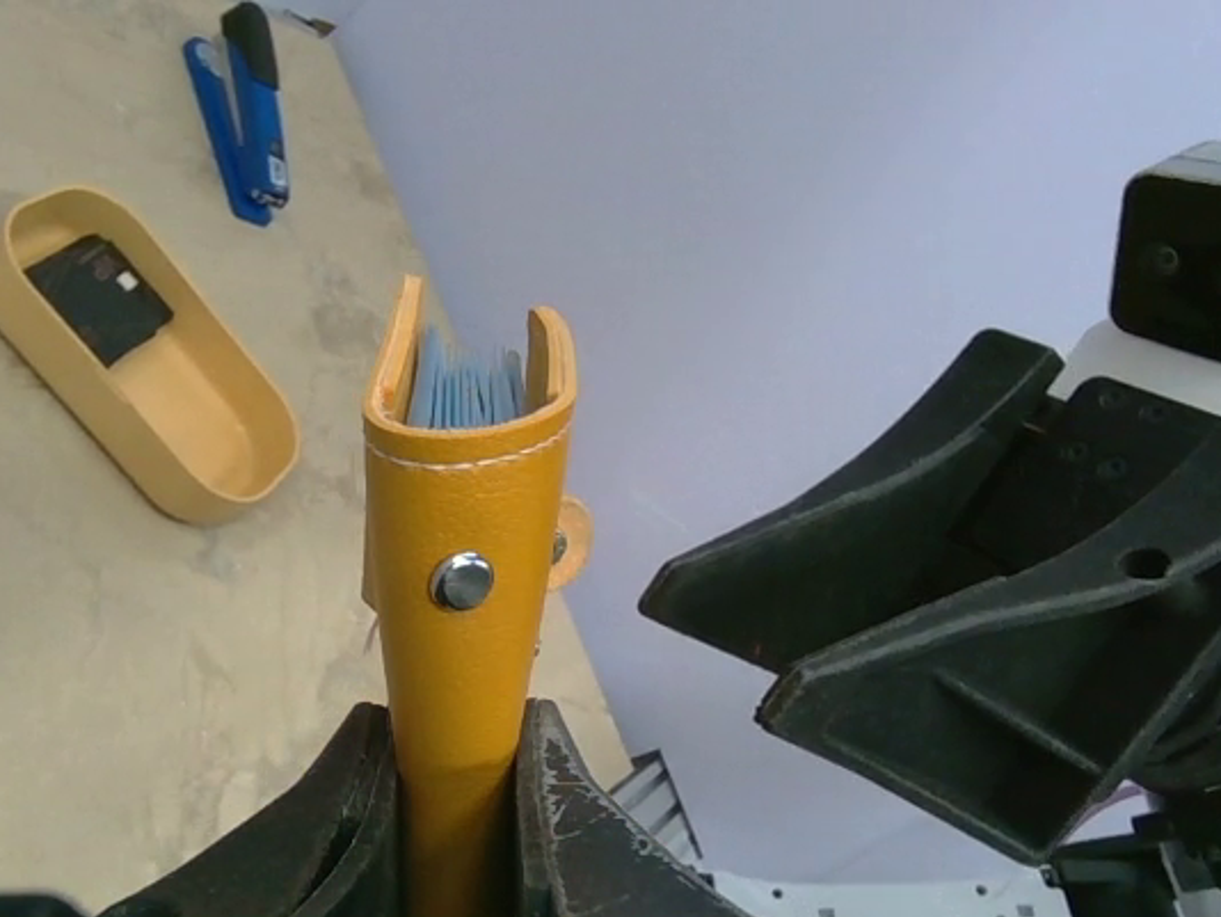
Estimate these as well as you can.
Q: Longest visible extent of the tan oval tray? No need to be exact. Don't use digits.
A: twenty centimetres
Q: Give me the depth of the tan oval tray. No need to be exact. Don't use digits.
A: fifty-seven centimetres
